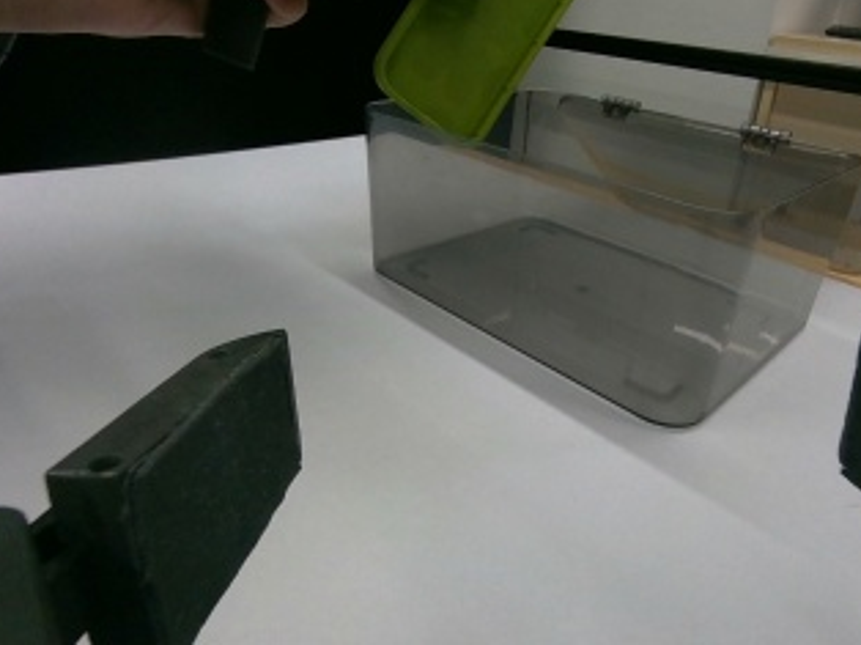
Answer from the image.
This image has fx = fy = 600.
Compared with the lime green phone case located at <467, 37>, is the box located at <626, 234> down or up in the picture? down
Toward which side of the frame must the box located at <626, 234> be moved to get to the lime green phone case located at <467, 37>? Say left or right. left
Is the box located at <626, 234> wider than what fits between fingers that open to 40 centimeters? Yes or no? no
